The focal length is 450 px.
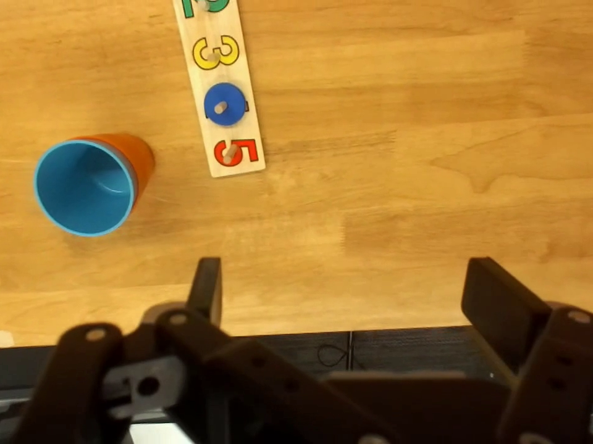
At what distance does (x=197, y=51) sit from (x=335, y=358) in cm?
109.7

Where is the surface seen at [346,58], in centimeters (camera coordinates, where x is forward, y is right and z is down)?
(41.1, 4.5, -14.7)

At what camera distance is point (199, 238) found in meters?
0.469

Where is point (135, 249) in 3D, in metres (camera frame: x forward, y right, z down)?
(0.472, -0.172, 0.029)

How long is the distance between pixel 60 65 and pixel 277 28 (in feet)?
0.666

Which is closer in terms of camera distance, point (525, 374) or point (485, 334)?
point (525, 374)

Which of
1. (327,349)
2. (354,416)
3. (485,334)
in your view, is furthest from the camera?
(327,349)

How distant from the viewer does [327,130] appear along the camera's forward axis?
433 millimetres

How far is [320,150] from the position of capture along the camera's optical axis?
439mm

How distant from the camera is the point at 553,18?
40.4cm

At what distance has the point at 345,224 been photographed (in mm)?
465

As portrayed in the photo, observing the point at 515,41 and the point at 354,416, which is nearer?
the point at 354,416

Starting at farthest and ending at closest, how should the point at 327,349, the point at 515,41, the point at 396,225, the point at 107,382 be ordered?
the point at 327,349
the point at 396,225
the point at 515,41
the point at 107,382

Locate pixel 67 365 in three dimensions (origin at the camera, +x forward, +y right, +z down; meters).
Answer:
(0.093, -0.048, 0.030)

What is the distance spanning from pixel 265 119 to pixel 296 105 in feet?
0.102

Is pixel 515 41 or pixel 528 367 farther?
pixel 515 41

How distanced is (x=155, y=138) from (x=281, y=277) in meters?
0.193

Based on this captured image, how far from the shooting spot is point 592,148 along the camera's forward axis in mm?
442

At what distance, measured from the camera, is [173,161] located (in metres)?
0.440

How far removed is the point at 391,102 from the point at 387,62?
0.117 ft

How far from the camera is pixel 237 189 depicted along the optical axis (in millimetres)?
451

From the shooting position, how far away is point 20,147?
43.1 cm

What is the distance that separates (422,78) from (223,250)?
25.4 centimetres
